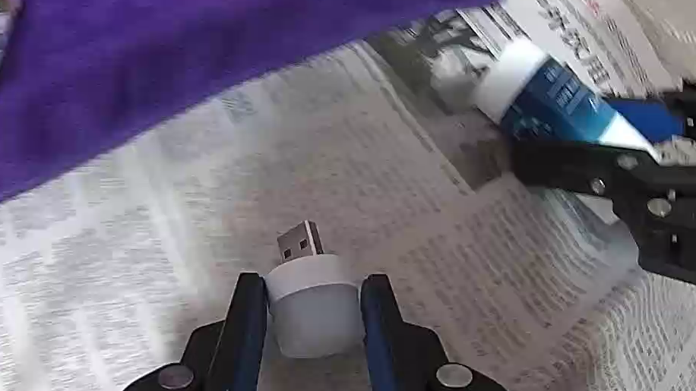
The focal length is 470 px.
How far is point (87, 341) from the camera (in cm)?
12.1
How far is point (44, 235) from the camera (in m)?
0.136
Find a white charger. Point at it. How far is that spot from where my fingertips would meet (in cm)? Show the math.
Where the fingertips would meet: at (311, 291), depth: about 13.1 cm
White charger: at (312, 288), depth: about 11.5 cm
Forward = object depth - fingertip depth = 11.5 - 13.1 = -1.6 cm
Right of the fingertips: about 0.0 cm
Down from the fingertips: about -0.5 cm
Straight-line distance = sqrt(forward^2 + right^2 + down^2) = sqrt((-1.6)^2 + 0.0^2 + (-0.5)^2) = 1.7 cm
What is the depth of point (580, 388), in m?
0.120
